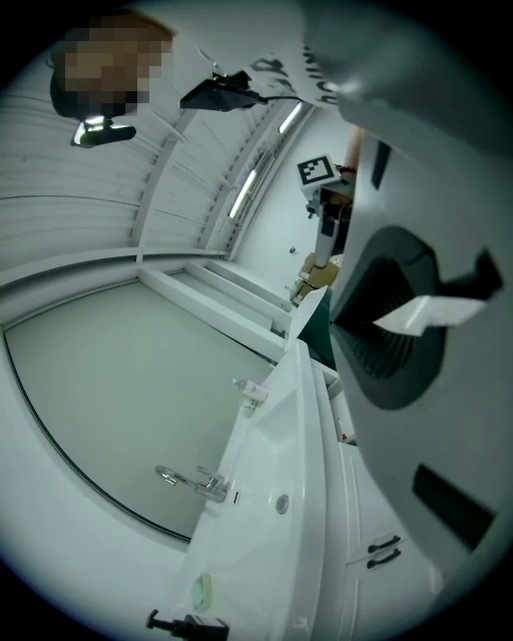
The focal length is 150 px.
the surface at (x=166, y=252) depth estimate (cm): 205
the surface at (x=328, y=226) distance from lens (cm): 24
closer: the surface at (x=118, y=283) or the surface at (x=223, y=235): surface at (x=118, y=283)
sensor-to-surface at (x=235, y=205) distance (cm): 278
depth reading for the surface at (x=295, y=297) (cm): 311
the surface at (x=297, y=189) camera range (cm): 330
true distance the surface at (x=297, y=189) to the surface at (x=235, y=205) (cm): 198
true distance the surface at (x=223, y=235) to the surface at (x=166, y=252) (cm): 204
